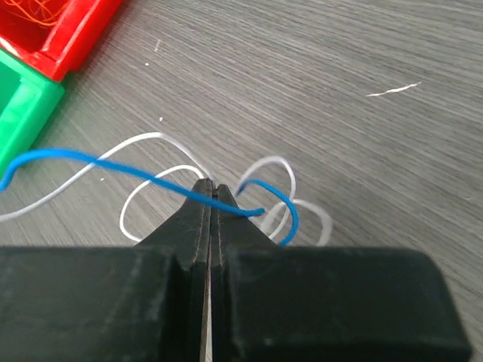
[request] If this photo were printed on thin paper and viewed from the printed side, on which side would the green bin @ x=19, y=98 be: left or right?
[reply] left
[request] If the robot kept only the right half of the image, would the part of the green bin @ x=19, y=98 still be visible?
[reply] no
